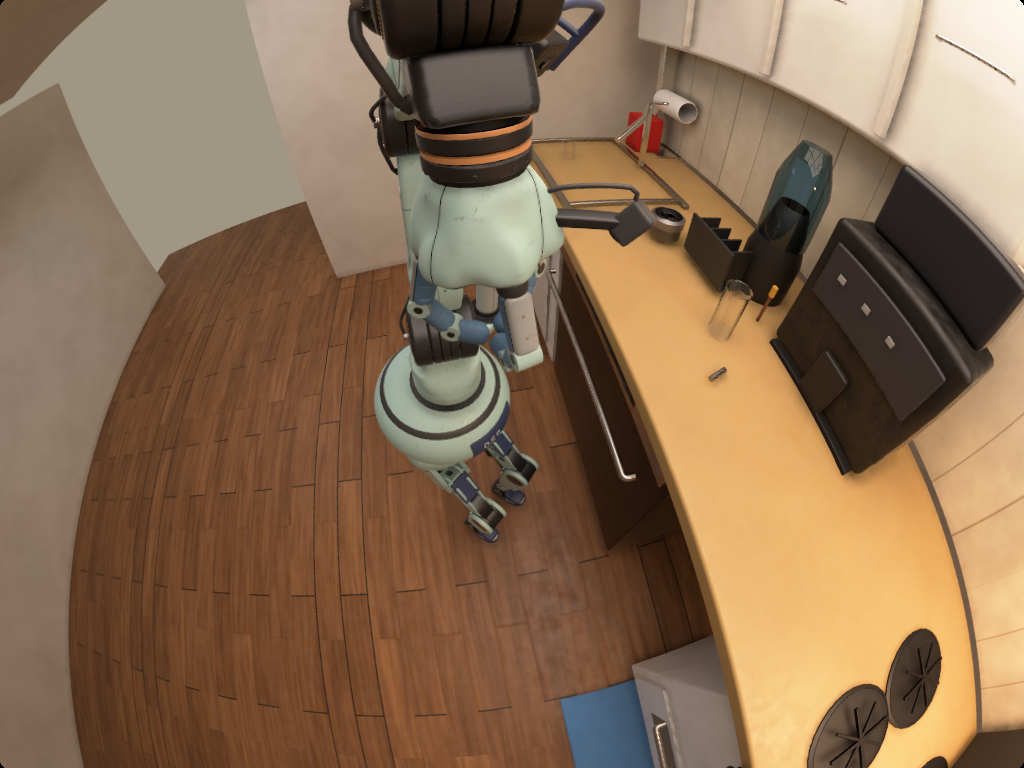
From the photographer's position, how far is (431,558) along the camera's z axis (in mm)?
1484

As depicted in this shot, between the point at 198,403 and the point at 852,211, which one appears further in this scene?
the point at 198,403

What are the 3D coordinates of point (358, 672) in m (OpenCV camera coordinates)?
(-0.634, 1.191, 1.183)

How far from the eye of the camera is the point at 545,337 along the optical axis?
2.000 m

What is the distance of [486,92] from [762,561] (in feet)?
2.717

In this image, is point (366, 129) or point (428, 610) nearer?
point (428, 610)

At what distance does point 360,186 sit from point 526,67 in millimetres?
2405

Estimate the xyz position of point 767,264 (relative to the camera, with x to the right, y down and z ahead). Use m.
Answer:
(0.721, -0.337, 0.882)

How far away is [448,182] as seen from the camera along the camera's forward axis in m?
0.169

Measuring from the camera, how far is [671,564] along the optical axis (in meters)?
1.419

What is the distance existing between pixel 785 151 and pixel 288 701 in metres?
2.943

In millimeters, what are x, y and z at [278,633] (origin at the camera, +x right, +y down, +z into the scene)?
(-1051, 1123, 1247)

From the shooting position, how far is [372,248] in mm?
2448

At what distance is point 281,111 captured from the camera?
150.1cm

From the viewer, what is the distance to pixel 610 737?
1002 mm

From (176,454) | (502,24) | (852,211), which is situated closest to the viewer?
(502,24)

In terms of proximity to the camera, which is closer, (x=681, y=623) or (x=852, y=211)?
(x=852, y=211)

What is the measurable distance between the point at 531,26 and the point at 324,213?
2.556m

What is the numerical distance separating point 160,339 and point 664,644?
416.9 cm

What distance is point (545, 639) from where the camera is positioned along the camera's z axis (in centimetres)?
127.9

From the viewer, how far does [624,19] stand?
54.98 inches

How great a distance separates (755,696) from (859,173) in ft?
4.413

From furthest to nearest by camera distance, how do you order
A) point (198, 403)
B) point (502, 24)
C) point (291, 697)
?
point (198, 403)
point (291, 697)
point (502, 24)
